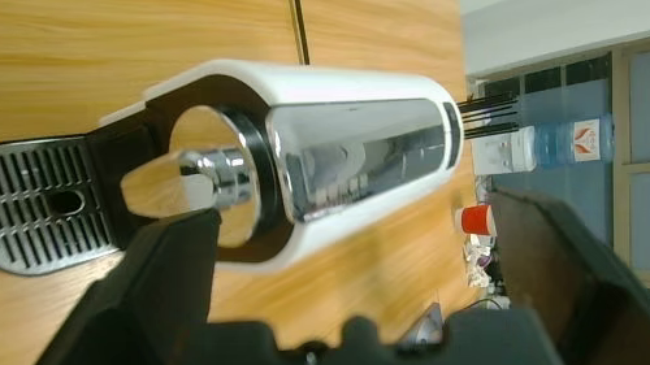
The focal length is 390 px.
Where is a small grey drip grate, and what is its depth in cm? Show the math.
Location: (30, 204)
Edges: (13, 142), (51, 272)
Apparent size = sqrt((51 - 13)**2 + (272 - 142)**2) = 135 px
Actual size ~ 8.3 cm
Distance = focal length * actual size / apparent size = 390 * 8.3 / 135 = 24.0 cm
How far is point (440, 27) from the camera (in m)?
0.821
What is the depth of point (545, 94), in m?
2.453
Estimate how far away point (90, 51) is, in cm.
28.9
